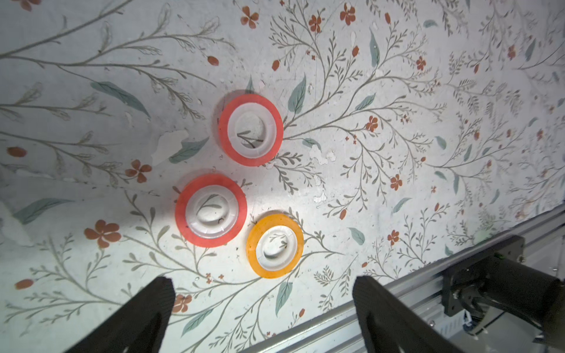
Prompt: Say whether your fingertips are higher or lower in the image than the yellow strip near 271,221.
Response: lower

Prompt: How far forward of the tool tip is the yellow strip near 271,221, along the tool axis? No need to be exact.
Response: 7 centimeters

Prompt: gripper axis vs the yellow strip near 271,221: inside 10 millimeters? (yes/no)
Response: no

